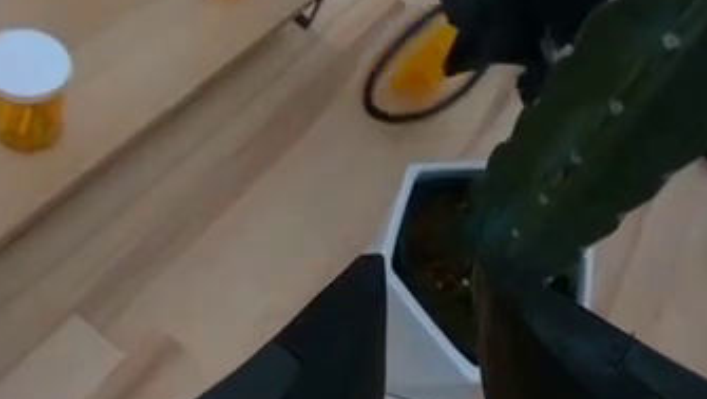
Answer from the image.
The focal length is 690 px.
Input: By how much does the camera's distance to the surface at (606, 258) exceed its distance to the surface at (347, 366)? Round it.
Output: About 55 centimeters.
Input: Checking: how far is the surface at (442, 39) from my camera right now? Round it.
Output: Its depth is about 59 centimeters.
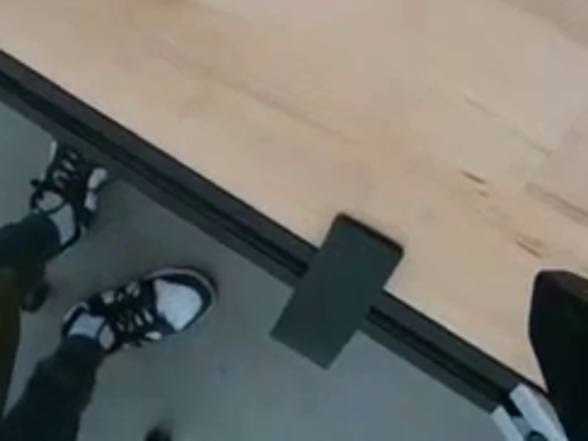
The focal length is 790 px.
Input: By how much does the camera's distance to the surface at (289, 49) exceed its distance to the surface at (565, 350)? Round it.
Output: About 15 centimeters.
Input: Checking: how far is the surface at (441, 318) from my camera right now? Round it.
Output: Its depth is about 28 centimeters.
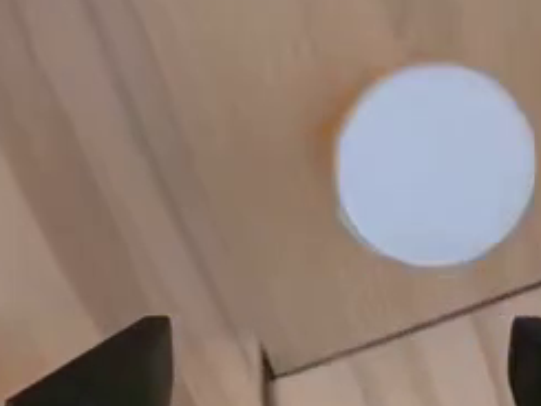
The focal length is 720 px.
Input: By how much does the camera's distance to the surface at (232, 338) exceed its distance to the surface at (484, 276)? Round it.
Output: About 5 centimeters.
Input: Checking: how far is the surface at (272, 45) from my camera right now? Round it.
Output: Its depth is about 22 centimeters.
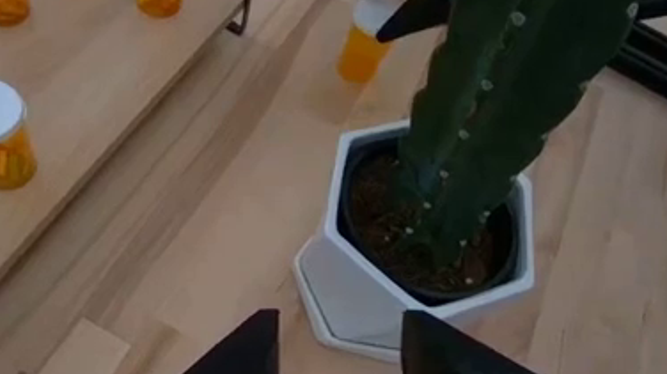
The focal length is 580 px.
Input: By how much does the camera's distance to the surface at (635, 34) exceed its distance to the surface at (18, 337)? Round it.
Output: About 34 centimeters.
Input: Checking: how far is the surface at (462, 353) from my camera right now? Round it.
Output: Its depth is about 8 centimeters.
